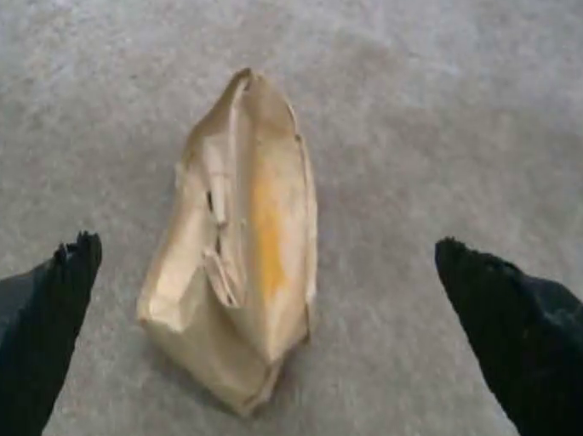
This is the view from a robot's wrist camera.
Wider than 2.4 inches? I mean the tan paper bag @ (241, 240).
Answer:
Yes.
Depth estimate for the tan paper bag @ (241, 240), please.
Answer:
About 23 centimetres.
